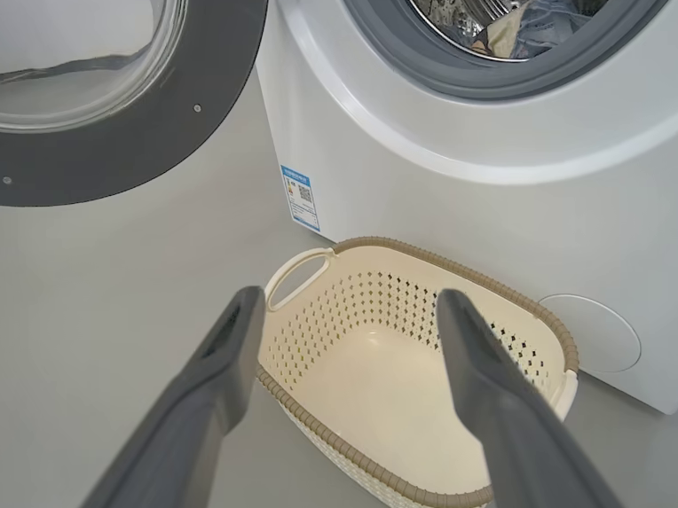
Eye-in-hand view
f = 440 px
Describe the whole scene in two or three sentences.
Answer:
A white front-loading machine stands on a plain grey floor with its round door swung open and some clothes visible in the drum. A cream basket with a tan rim sits empty on the floor in front of it. Two grey gripper fingers reach in from the bottom of the view.
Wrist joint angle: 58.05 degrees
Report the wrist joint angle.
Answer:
The wrist joint angle is 58.05 degrees.
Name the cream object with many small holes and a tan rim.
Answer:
It is a plastic laundry basket.
which one is more distant the small cream perforated basket at [382, 389] or the large round glossy black door at [36, 167]
Answer:
the small cream perforated basket
How far back from the lens is the surface at [266, 401]?
Answer:
53.4 centimeters
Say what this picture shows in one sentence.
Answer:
A gripper is held over an empty cream laundry basket in front of an open white front-loading washing machine with clothes inside.
Tell me how far into the scene the grey gasket at [382, 34] sits, measured from the camera.
Answer:
45.7 centimeters
distance from camera to the surface at [454, 51]?
Answer:
46.4 centimeters
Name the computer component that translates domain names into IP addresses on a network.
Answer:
A DNS server
